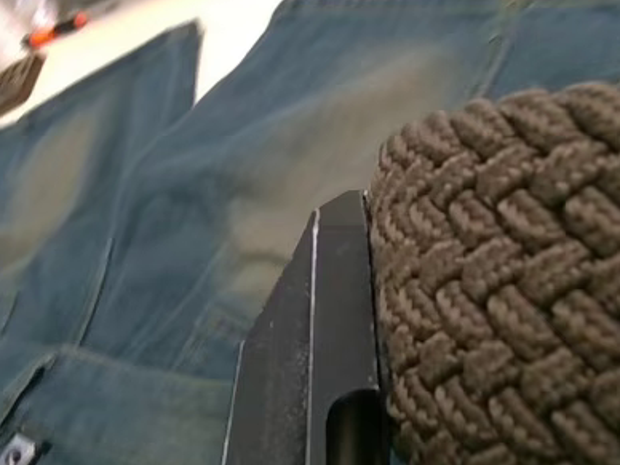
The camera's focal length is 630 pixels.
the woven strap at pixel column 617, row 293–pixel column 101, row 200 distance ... 0.40 m.
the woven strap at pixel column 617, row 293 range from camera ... 0.06 m.
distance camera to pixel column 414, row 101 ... 0.30 m.
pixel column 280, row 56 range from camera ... 0.40 m.
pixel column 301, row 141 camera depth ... 0.33 m.
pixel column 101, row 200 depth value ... 0.42 m.
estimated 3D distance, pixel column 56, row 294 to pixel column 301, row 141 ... 0.17 m.
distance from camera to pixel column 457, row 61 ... 0.30 m.
